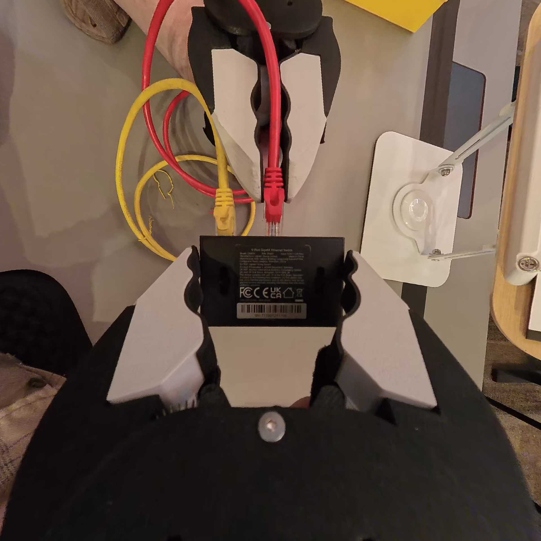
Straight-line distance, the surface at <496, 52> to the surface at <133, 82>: 600 mm.
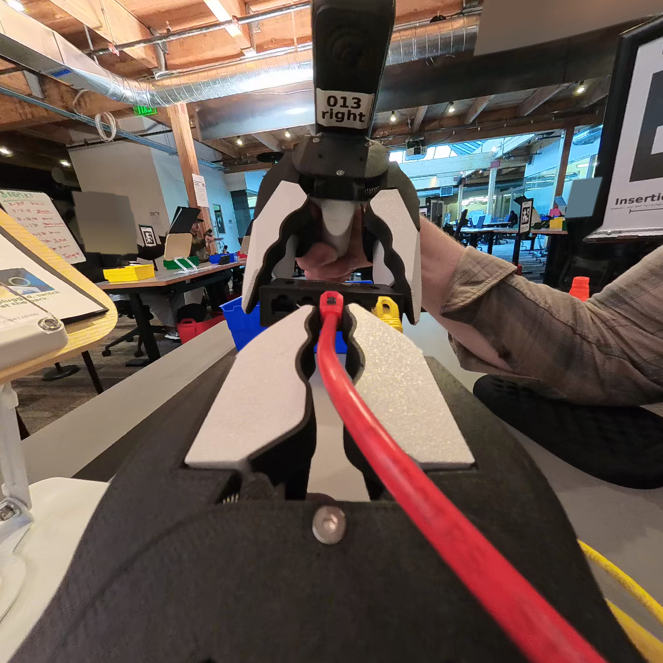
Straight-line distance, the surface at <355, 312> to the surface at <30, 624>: 286 mm.
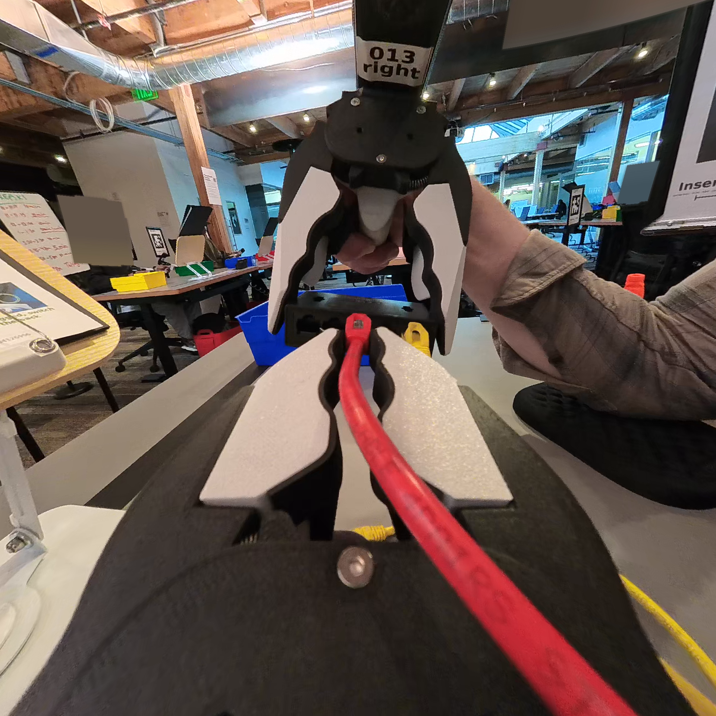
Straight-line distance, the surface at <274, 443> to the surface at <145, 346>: 3290 mm.
